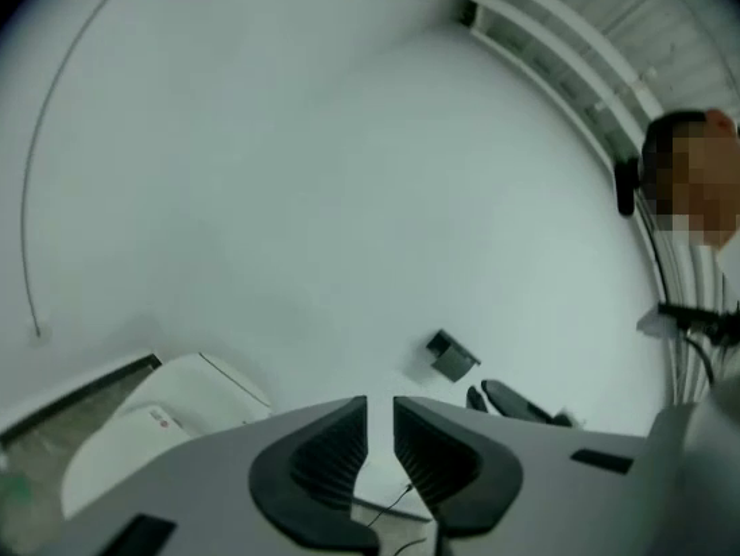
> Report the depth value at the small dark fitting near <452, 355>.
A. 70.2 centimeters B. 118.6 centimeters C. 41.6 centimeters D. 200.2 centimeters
A
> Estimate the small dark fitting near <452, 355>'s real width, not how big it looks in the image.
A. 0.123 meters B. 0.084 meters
A
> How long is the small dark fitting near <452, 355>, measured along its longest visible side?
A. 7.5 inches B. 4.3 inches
A
